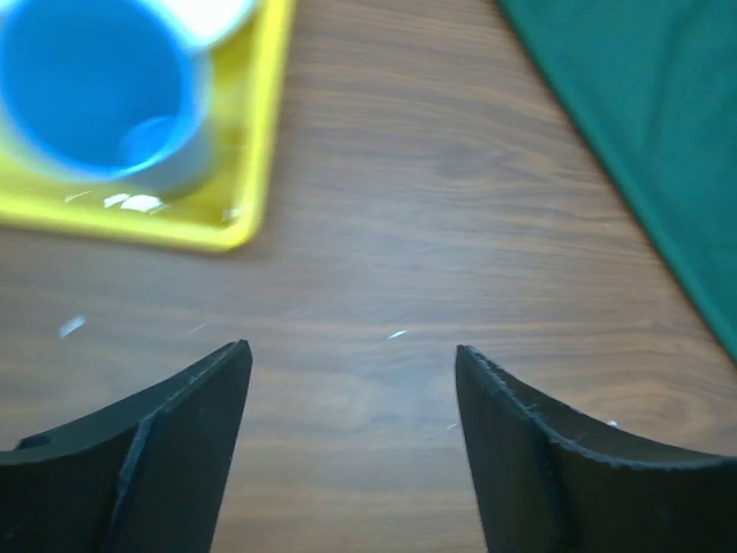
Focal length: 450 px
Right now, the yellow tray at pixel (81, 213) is 20cm from the gripper tips.
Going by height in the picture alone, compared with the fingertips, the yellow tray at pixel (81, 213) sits higher.
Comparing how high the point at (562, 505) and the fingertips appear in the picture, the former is lower.
